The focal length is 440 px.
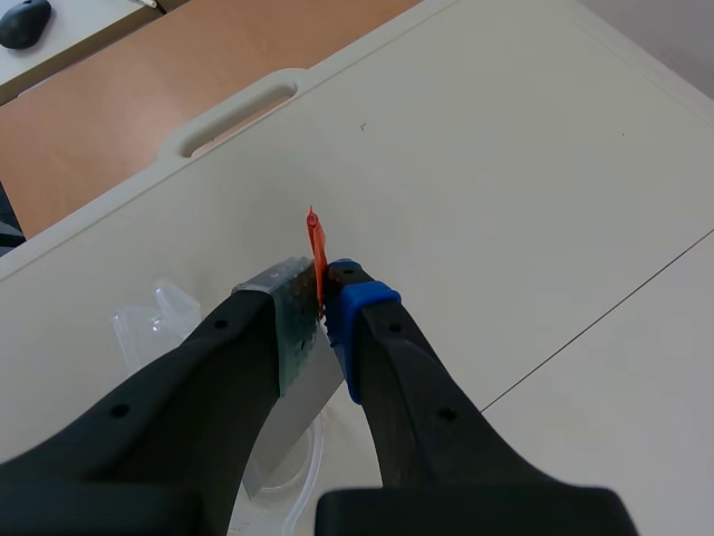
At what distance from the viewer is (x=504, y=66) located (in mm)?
328

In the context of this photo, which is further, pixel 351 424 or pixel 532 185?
pixel 532 185

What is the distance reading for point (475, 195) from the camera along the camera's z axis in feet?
0.961

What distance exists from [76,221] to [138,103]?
40.0cm

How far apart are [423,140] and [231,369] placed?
261mm

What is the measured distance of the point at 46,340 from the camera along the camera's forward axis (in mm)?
282

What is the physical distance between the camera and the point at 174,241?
0.300 m

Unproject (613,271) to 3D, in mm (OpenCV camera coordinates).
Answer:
(154, 4, 267)

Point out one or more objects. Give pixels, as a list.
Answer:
- orange handle (315, 239)

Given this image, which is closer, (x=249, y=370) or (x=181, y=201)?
(x=249, y=370)

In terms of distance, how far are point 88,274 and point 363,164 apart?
204mm

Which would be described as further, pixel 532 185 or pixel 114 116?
pixel 114 116

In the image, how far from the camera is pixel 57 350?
0.918 feet

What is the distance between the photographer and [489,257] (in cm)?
27.8

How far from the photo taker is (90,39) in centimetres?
67.4

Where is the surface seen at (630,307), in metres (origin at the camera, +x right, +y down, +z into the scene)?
(0.160, 0.025, 0.258)

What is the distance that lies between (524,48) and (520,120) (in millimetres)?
67

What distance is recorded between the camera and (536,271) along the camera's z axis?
272 mm
